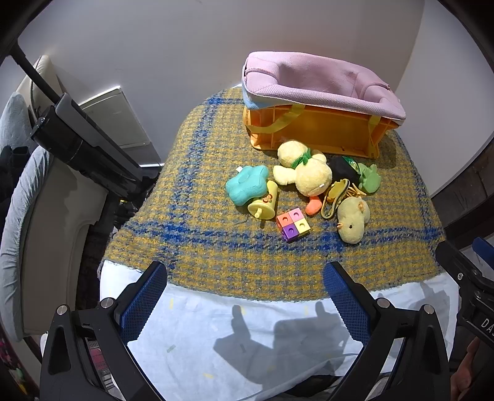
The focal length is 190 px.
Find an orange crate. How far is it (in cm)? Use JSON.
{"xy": [321, 133], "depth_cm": 29.6}
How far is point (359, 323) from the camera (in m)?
0.061
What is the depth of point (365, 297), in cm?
6.7
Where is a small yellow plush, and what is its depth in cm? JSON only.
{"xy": [353, 221], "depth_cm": 24.2}
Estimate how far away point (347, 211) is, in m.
0.250
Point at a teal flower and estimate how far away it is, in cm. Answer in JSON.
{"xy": [247, 185], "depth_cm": 28.1}
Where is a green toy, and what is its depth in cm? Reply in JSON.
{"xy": [370, 177], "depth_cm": 27.8}
